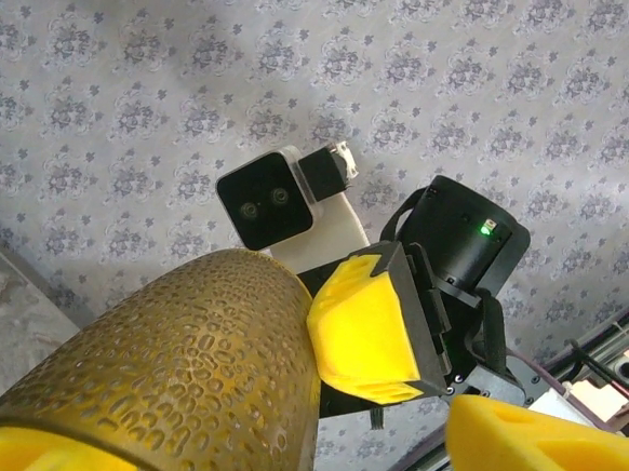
Operator: Aligning with the olive-brown dimpled cup. Lateral correction? Vertical correction (meters)?
Robot: You'd go 0.019 metres left and 0.017 metres up.
